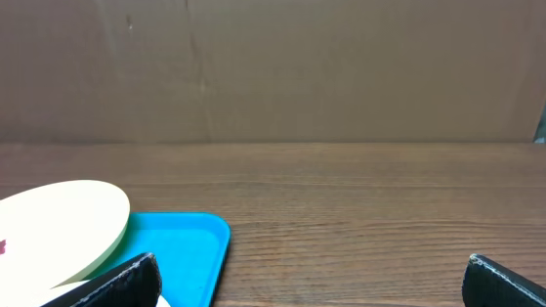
In normalised coordinates running from -1 at the left edge to +1 at the right edge, is the tray at pixel x=186, y=238's horizontal coordinate negative or positive?
A. positive
B. negative
-> B
Cutting the print down the middle and keeping only the left piece, would you still have most of the tray at pixel x=186, y=238?
A. yes
B. no
-> A
